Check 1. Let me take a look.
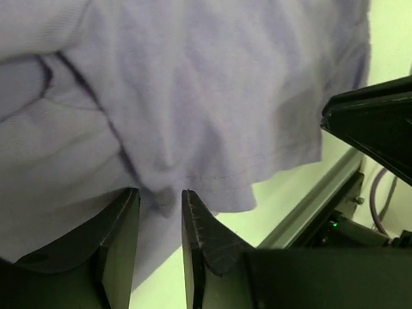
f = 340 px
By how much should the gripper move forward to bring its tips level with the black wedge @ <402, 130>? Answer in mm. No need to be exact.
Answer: 34
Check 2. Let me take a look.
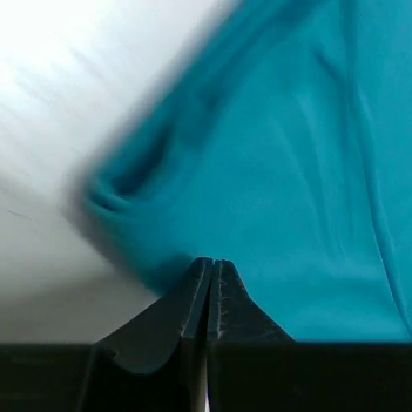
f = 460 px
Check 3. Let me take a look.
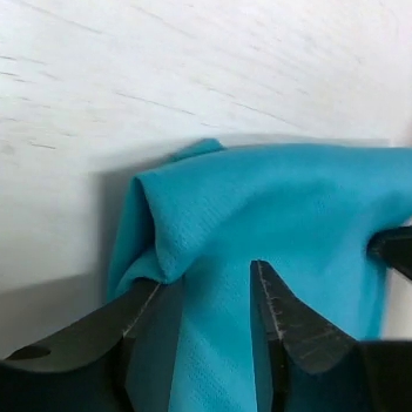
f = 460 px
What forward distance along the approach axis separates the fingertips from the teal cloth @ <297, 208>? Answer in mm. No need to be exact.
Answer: 46
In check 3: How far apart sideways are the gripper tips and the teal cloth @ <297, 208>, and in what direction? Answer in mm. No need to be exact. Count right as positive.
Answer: 34
